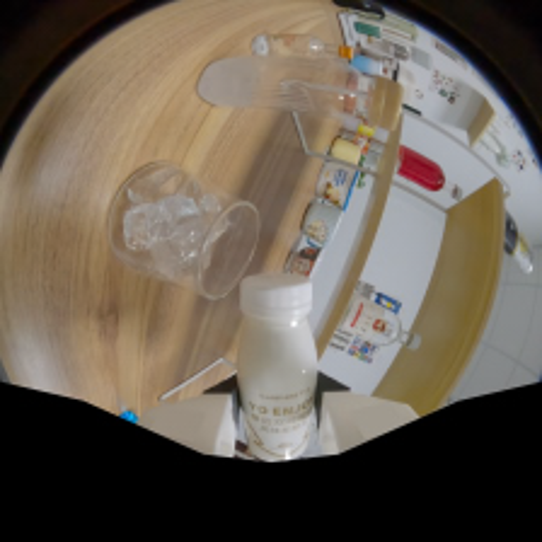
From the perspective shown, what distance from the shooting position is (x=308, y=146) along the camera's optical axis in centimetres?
38.2

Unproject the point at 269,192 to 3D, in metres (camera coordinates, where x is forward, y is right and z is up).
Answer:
(0.319, -0.002, 0.127)

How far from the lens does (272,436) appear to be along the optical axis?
3.91 inches

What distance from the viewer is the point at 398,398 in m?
0.234

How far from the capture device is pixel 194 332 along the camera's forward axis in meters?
0.280

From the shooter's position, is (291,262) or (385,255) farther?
(385,255)

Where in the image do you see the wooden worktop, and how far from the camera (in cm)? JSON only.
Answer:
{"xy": [110, 158], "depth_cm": 8.4}

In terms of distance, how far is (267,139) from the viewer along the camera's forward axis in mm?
237

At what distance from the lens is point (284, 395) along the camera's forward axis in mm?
95

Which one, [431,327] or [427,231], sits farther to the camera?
[427,231]

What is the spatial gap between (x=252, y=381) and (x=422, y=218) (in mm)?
2293

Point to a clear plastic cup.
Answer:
(260, 83)

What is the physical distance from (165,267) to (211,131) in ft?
0.424

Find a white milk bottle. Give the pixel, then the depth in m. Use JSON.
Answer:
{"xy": [279, 364], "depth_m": 0.095}

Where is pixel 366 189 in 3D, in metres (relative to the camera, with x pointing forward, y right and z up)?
(1.854, 0.957, 0.829)

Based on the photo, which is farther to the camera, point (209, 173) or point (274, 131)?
point (274, 131)

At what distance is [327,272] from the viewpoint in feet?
6.488

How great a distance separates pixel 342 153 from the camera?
21.34 inches

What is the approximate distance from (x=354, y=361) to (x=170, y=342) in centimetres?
208.3

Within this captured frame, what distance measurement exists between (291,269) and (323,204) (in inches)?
8.40
